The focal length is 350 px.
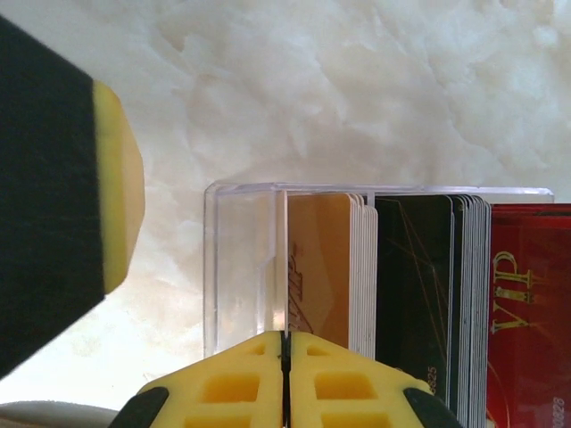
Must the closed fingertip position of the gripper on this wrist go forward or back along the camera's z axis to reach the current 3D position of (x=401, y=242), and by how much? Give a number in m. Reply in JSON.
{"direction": "forward", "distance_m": 0.023}

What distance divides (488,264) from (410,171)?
7.9cm

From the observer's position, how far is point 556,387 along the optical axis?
0.108 meters

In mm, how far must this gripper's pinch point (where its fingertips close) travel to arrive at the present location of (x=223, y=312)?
68

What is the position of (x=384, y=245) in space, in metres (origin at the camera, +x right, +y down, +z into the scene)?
(0.034, 0.009, 0.120)

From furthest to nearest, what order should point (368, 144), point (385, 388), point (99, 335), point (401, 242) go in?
point (368, 144) > point (99, 335) > point (401, 242) > point (385, 388)

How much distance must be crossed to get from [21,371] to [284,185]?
0.420 ft

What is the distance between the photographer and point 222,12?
0.152 meters

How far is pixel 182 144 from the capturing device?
149 millimetres

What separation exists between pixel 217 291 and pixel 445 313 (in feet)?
0.301

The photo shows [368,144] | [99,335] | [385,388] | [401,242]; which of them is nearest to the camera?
[385,388]

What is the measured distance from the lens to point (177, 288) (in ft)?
0.490

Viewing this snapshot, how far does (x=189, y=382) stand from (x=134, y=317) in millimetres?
92

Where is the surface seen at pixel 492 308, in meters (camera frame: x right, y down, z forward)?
(0.069, 0.031, 0.117)

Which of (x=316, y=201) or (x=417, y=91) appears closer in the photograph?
(x=316, y=201)

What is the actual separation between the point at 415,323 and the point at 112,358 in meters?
0.119

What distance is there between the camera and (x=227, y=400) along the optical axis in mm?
71

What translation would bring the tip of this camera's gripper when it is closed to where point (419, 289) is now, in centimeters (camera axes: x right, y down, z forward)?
(4.3, -1.2, 2.0)

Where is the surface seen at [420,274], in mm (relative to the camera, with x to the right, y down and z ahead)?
(44, 18, 113)

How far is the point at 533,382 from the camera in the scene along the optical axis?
0.111 m

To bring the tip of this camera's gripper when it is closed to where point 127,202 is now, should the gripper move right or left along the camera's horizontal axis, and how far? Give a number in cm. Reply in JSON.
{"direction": "left", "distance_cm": 3.0}

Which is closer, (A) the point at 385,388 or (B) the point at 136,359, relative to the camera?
(A) the point at 385,388

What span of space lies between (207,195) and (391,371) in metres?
0.107

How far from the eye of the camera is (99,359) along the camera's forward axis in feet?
0.464

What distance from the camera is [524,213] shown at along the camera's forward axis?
0.114 meters

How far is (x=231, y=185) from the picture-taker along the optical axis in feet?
0.507

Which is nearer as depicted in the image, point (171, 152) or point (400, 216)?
point (400, 216)
